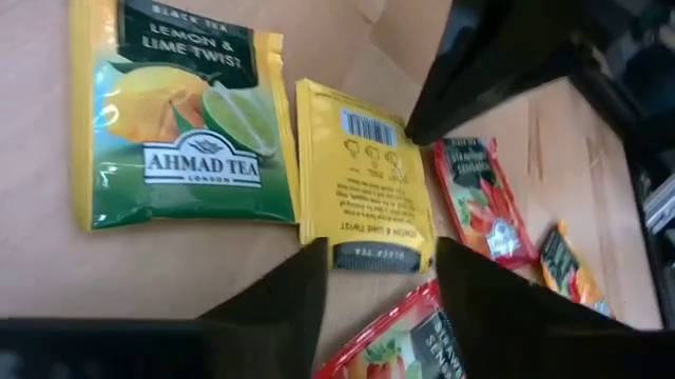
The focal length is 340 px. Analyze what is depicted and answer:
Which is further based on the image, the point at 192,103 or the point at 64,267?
the point at 192,103

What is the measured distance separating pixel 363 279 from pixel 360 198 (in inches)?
1.20

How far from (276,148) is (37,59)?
0.067 metres

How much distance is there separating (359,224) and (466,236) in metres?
0.067

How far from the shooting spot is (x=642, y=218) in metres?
0.338

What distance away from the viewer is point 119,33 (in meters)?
0.099

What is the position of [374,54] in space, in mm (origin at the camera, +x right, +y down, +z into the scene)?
(18, -71, 174)

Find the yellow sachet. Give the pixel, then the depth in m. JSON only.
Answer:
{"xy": [363, 173], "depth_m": 0.136}

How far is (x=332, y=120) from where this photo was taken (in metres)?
0.136

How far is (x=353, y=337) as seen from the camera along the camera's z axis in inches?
4.61

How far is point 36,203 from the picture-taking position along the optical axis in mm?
79

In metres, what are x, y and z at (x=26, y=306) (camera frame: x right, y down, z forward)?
(-0.068, 0.025, 0.073)

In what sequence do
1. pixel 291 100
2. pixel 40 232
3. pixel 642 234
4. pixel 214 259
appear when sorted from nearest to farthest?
pixel 40 232 → pixel 214 259 → pixel 291 100 → pixel 642 234

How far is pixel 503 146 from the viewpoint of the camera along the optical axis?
220 mm

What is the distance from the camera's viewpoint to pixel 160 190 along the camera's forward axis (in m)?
0.091

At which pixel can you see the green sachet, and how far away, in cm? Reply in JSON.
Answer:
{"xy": [173, 116], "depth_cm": 9.9}

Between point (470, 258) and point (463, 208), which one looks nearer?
point (470, 258)

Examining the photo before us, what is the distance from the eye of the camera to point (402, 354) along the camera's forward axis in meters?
0.122

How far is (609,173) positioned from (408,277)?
301mm
